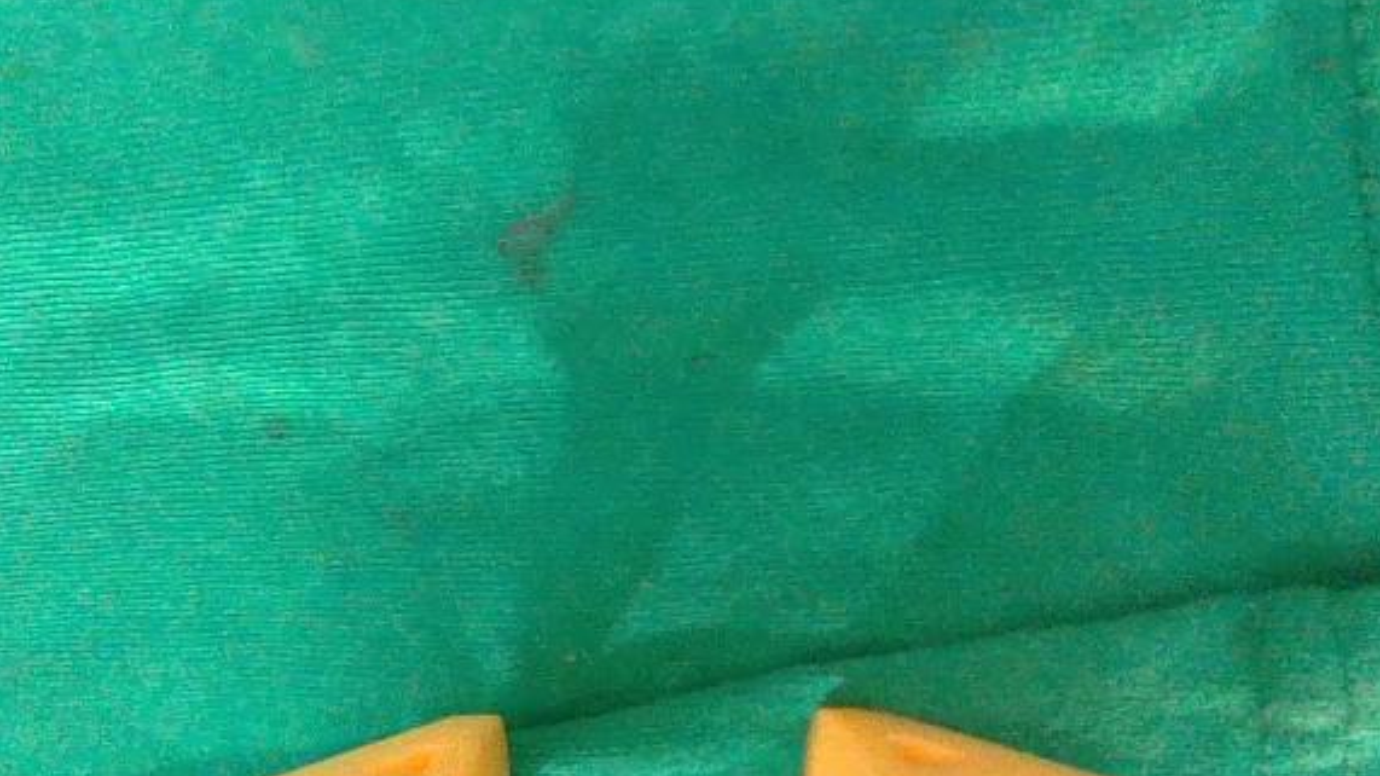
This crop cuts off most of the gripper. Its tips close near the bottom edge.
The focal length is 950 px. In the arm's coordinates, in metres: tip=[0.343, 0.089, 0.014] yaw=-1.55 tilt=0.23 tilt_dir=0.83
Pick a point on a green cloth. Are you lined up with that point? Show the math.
Green cloth: pixel (951, 358)
Where the gripper would land: (666, 754)
Gap right in the image ≈ 0.024 m
Gap up in the image ≈ 0.041 m
Image right, in the arm's axes = (cos(yaw), sin(yaw)) = (cos(-1.55), sin(-1.55)) = (0.021, -1.000)
Image up, in the arm's axes = (-sin(yaw), cos(yaw)) = (1.000, 0.021)
Move = gap right · image right + gap up · image up = 0.024 · (0.021, -1.000) + 0.041 · (1.000, 0.021) = (0.042, -0.023) m
Goal = tip + move = (0.343, 0.089) + (0.042, -0.023) = (0.385, 0.066) m
Length of the move = √(0.042² + (-0.023)²) = 0.048 m
Lined up (within 0.02 m)? 0.048 ≥ 0.02, so no
